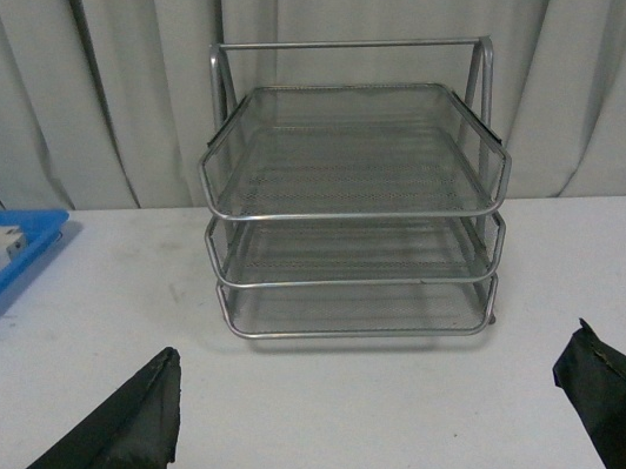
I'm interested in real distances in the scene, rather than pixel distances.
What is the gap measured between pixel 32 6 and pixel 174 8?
0.564ft

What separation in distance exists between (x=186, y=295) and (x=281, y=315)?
0.12 meters

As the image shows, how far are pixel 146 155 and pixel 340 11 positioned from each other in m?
0.33

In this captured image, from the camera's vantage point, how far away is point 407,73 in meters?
0.62

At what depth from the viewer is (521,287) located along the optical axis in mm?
543

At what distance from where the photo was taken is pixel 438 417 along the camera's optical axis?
393 mm

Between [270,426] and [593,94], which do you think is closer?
[270,426]

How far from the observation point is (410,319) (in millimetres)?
497

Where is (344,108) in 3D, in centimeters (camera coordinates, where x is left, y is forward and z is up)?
(-4.3, 64.9, 17.3)

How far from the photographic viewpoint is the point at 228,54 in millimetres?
606

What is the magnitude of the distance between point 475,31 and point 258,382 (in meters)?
0.50

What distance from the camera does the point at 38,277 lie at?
580mm

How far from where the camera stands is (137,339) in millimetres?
486

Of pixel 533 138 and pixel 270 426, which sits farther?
pixel 533 138

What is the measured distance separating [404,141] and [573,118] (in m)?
0.23

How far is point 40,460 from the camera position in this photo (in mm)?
68

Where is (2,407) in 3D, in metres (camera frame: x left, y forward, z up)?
(0.281, 0.418, -0.157)

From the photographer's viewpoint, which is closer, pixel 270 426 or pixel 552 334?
pixel 270 426

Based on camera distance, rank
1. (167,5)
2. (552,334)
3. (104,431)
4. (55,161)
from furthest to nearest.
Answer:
(55,161)
(167,5)
(552,334)
(104,431)

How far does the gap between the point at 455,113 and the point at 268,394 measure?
0.41 m

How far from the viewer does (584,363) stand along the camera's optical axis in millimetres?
92

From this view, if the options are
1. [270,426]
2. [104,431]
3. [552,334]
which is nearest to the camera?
[104,431]

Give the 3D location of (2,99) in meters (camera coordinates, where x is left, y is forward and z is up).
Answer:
(0.416, 0.627, 0.181)
